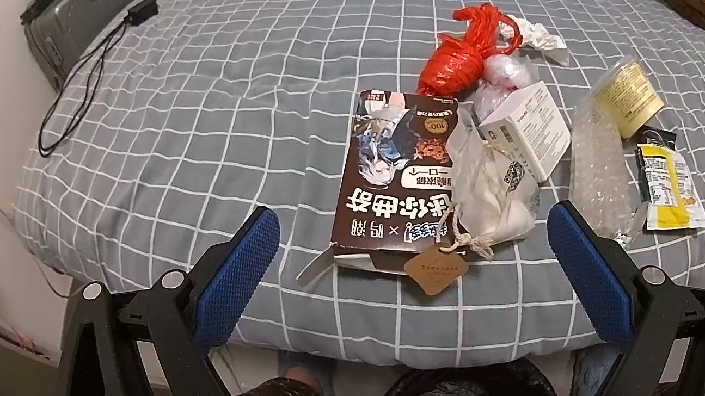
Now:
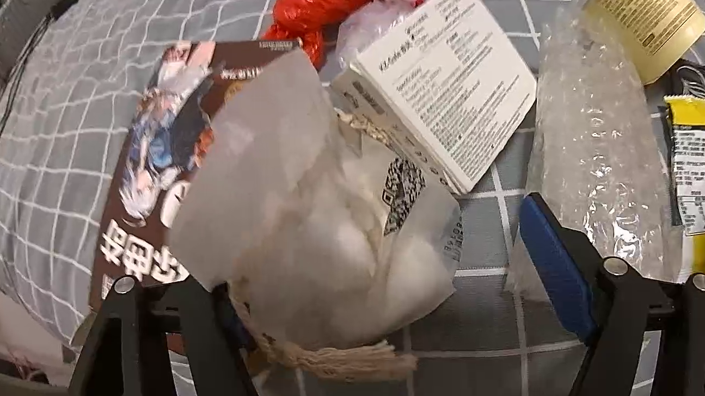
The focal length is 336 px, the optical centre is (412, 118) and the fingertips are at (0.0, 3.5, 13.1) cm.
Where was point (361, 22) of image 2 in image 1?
[483, 94]
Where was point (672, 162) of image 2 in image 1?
[643, 171]
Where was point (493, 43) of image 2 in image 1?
[554, 114]
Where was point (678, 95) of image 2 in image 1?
[644, 143]
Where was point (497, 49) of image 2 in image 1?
[556, 117]
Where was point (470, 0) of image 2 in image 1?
[545, 92]
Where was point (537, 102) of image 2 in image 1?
[571, 145]
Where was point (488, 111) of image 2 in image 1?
[552, 146]
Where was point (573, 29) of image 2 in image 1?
[588, 108]
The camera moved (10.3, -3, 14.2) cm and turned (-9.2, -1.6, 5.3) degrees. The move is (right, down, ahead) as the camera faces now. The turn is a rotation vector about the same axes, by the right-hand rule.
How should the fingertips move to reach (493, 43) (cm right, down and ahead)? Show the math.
In image 1: (554, 114)
Lens distortion: too large to triangulate
Depth by eye ≈ 14.8 cm
Right of the camera ≈ 3.7 cm
Down from the camera ≈ -3.5 cm
From the fingertips = (right, down, depth) - fingertips = (3.7, -3.5, 14.8) - (0.0, 3.5, 13.1) = (3.7, -7.0, 1.7) cm
Would closing now pinch that exact spot? no
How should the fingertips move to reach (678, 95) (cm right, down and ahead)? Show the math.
In image 1: (644, 143)
Lens distortion: too large to triangulate
Depth by eye ≈ 16.6 cm
Right of the camera ≈ 17.2 cm
Down from the camera ≈ -1.5 cm
From the fingertips = (right, down, depth) - fingertips = (17.2, -1.5, 16.6) - (0.0, 3.5, 13.1) = (17.2, -5.0, 3.5) cm
Would closing now pinch that exact spot? no
